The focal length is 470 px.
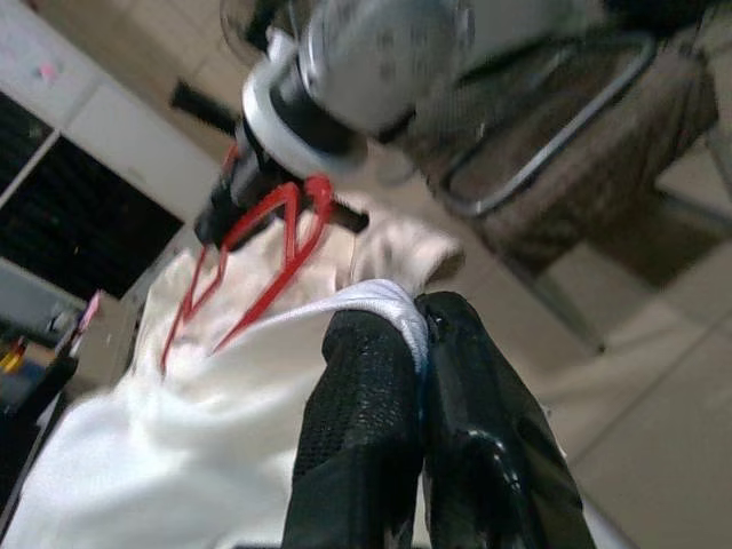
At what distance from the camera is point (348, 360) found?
0.225ft

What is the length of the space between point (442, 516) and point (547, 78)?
3.492ft

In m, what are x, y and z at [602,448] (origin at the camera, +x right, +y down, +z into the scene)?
(0.454, 0.339, 0.891)

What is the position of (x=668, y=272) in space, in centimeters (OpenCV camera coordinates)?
(65.4, -0.4, 99.7)

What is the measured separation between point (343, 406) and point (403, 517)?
0.65 inches

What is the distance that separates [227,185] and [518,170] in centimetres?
68.8

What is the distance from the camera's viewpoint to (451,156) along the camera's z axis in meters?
1.039

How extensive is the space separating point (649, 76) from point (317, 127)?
2.520 feet

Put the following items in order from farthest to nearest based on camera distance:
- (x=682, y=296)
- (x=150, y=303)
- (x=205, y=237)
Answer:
(x=682, y=296)
(x=150, y=303)
(x=205, y=237)

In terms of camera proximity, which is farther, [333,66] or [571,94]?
[571,94]

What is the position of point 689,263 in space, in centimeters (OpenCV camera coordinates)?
(68.5, -2.3, 97.7)

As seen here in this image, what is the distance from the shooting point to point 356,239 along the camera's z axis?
14.80 inches

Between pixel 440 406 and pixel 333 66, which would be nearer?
pixel 440 406

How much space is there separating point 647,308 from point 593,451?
0.329 m

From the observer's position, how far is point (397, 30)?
0.184m

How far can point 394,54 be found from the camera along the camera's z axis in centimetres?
18.9

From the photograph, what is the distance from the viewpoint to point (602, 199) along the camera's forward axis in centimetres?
77.3

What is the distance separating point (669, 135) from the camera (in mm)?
751

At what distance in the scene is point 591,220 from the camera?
30.94 inches

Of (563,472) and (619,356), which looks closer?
(563,472)

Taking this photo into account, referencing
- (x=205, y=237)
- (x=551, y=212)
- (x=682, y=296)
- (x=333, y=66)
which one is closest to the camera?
(x=333, y=66)

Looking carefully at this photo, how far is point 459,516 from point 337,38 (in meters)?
0.180

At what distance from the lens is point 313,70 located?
0.195 metres
